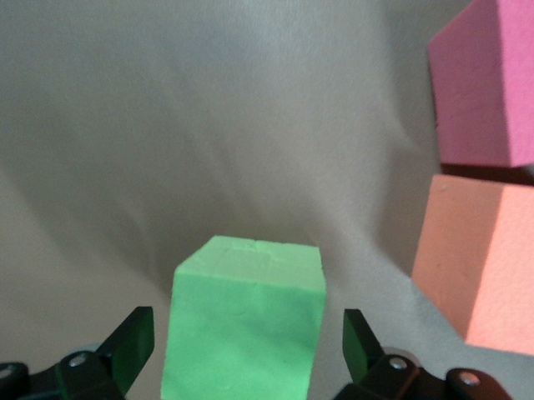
- If the green block seen at x=247, y=306 and the small pink foam cube seen at x=481, y=57 traded places, would the green block seen at x=247, y=306 then be on the left or right of the small pink foam cube seen at x=481, y=57 in the photo?
- Right
- Would it be a mistake to describe the green block seen at x=247, y=306 as being to the left of the small pink foam cube seen at x=481, y=57 in this photo?
- No
- A hand reaching in from which edge of the photo is more likely to knock the orange block seen at x=473, y=268, left or right?
- Right
- Scanning upward from the bottom edge of the image, which of the small pink foam cube seen at x=481, y=57 or the orange block seen at x=473, y=268 do you hit first?
- The orange block
